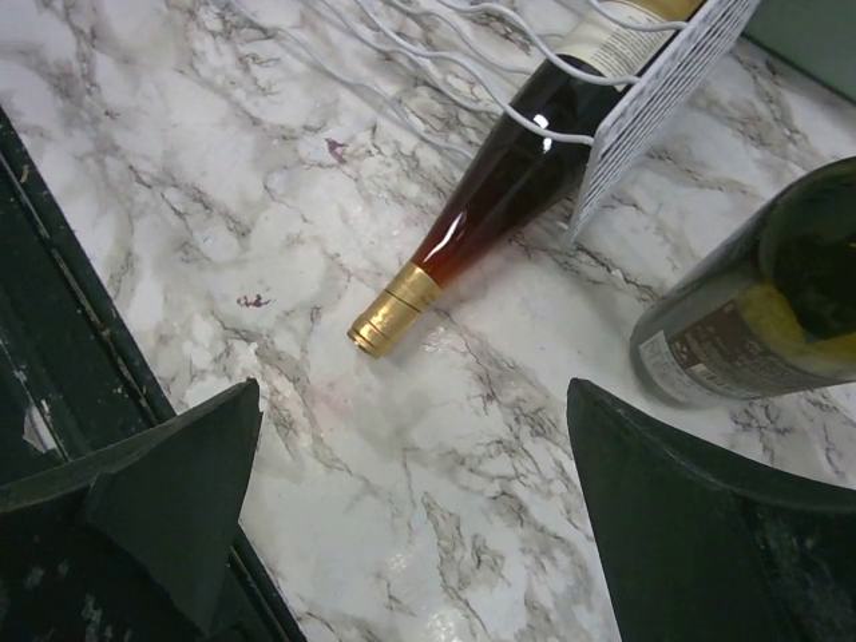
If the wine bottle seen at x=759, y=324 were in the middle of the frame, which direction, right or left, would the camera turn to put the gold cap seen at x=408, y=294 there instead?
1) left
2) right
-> 1) left
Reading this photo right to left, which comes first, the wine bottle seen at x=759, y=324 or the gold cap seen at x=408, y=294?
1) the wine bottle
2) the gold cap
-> 1) the wine bottle
